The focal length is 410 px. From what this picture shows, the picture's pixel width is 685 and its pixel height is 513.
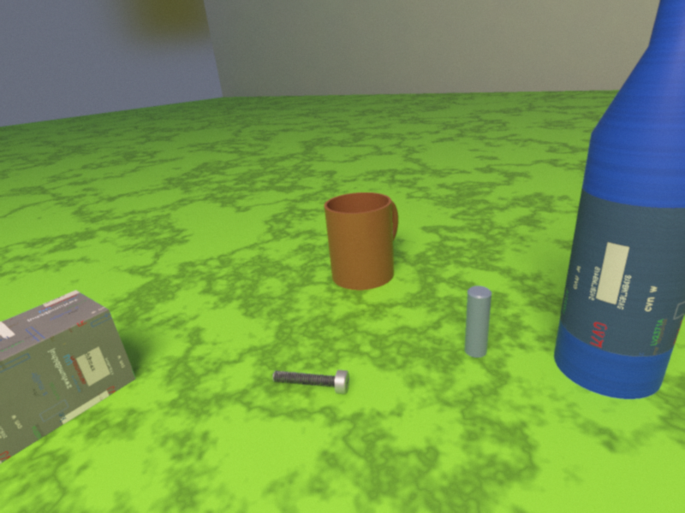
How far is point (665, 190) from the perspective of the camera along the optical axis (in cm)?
23.8

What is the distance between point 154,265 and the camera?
0.599 metres

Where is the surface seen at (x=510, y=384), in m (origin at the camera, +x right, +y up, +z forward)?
(0.135, -0.103, 0.327)

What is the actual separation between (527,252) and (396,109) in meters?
1.790

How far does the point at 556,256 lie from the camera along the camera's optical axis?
515 mm

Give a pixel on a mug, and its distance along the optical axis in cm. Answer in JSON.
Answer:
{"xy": [361, 239], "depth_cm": 45.5}

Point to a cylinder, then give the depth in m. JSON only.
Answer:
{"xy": [477, 321], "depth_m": 0.341}

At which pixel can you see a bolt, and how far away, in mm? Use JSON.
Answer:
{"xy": [316, 380], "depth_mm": 334}

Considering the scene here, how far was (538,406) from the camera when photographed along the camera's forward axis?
305mm

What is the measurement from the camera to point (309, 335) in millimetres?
410

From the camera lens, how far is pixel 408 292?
18.41 inches

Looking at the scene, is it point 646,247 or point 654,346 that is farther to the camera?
point 654,346

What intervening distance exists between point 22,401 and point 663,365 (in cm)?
46.9

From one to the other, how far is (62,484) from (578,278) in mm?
391

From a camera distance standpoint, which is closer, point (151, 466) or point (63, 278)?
point (151, 466)

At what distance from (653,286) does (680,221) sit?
1.79 inches

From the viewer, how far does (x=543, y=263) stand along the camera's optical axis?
19.76 inches

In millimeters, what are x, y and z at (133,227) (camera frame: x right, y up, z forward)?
(-393, 55, 767)

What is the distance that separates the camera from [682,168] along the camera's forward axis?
0.756 feet

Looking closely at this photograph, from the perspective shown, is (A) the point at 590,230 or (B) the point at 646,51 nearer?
(B) the point at 646,51
